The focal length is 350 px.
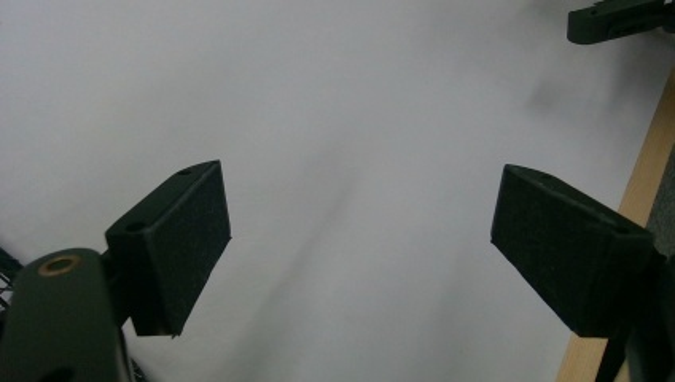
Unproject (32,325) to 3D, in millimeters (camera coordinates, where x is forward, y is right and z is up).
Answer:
(53, -47, -21)

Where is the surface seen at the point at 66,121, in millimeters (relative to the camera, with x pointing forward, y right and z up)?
(186, -148, 38)

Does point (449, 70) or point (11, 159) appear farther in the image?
point (449, 70)

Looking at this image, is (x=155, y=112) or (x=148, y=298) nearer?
(x=148, y=298)

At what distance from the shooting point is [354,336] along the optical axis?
6.58 inches

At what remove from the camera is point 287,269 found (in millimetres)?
174

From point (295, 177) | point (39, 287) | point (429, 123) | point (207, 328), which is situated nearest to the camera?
point (39, 287)

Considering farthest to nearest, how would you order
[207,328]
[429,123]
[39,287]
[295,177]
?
[429,123], [295,177], [207,328], [39,287]

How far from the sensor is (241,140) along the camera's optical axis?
0.639 ft

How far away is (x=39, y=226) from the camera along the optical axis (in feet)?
0.546

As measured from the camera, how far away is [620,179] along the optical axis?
0.222 meters

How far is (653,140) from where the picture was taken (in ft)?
0.778

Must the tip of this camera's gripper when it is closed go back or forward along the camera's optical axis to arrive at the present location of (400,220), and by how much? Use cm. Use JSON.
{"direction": "forward", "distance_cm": 8.2}

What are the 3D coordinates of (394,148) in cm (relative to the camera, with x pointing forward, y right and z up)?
(20.5, 3.3, 2.5)

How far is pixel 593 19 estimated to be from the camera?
188 millimetres

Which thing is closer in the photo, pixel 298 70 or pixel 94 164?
pixel 94 164

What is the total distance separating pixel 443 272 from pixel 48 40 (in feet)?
0.864

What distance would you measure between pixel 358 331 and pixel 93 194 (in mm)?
151

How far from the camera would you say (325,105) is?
0.208m

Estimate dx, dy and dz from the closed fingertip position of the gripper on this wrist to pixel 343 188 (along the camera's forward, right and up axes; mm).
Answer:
(84, -2, -3)

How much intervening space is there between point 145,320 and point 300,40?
197 millimetres

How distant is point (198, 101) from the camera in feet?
0.660

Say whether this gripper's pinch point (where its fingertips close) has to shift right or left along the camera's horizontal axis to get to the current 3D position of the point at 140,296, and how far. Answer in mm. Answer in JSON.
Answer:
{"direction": "left", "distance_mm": 45}

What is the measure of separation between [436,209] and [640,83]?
19.9cm

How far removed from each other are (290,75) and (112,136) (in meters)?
0.106

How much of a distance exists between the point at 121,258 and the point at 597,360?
0.217 m

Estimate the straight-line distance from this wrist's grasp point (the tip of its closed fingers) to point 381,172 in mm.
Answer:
93
